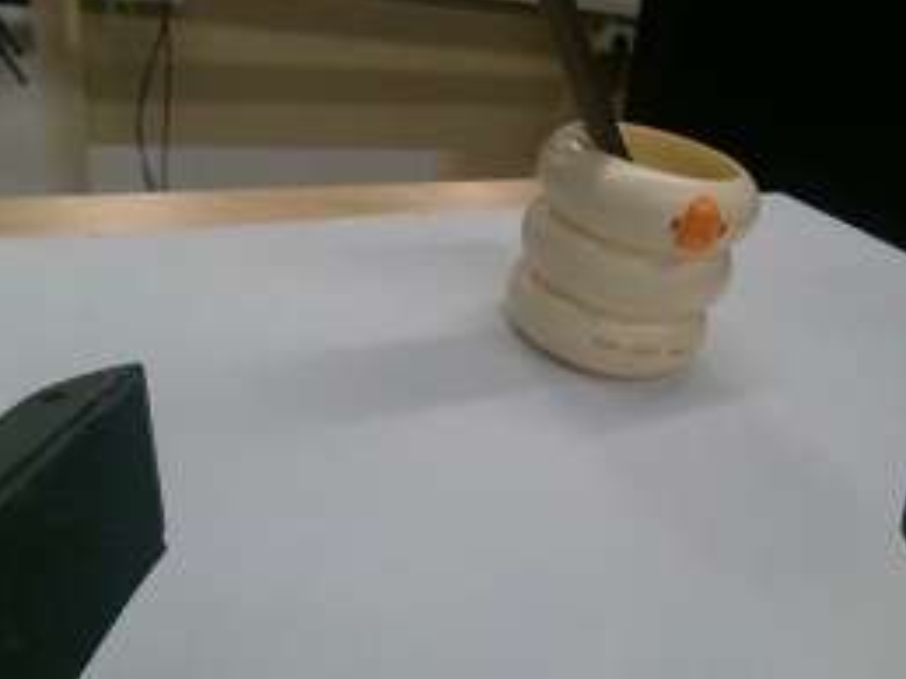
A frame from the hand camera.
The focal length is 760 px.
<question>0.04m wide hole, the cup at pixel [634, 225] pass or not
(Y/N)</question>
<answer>N</answer>
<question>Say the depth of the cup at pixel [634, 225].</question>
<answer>~0.32m</answer>
